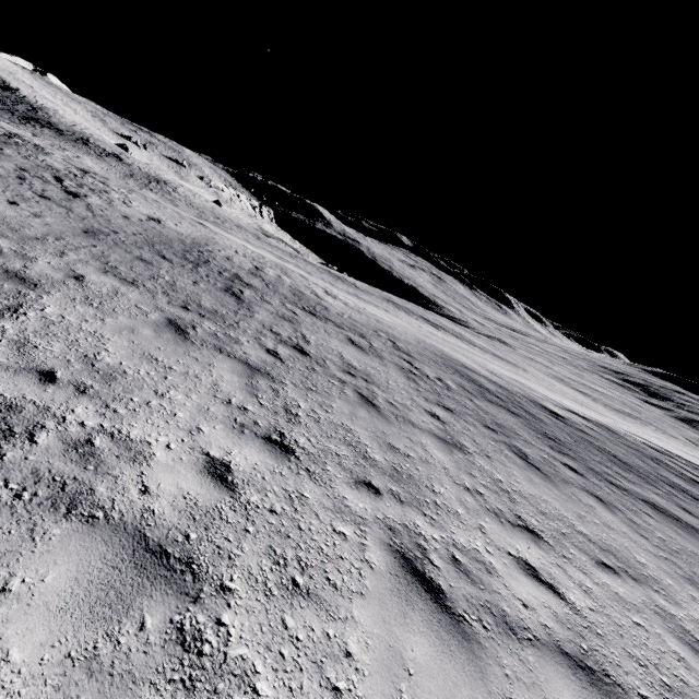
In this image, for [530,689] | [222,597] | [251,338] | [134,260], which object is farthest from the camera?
[134,260]

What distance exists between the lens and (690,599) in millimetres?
5648

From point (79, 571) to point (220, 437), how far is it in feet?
6.74

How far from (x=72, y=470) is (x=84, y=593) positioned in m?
1.17

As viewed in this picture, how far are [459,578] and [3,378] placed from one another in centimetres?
529

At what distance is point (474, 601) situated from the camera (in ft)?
11.8

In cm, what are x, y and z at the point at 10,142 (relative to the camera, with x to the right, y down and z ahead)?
(-1593, -972, 1642)

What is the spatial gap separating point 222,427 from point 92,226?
31.8 feet

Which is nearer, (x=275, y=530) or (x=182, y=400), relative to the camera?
(x=275, y=530)

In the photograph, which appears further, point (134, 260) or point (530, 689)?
point (134, 260)

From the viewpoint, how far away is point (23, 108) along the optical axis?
2559 inches

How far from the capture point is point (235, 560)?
286 cm

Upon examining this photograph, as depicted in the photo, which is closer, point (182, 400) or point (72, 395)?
point (72, 395)

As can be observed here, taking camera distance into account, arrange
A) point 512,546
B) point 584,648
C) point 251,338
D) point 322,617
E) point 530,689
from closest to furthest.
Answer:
point 322,617 < point 530,689 < point 584,648 < point 512,546 < point 251,338

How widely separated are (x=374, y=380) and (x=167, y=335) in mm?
4823

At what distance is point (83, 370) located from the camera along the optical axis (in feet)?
14.3

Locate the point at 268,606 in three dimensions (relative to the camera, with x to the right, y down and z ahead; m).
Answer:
(-0.61, 1.93, 2.62)

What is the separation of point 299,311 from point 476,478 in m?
7.85

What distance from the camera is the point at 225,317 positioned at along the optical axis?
848cm

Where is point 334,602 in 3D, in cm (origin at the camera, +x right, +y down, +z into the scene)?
(-12, 209, 289)

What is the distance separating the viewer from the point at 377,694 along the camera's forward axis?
7.83 feet

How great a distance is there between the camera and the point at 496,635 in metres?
3.30

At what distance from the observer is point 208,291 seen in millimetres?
9734
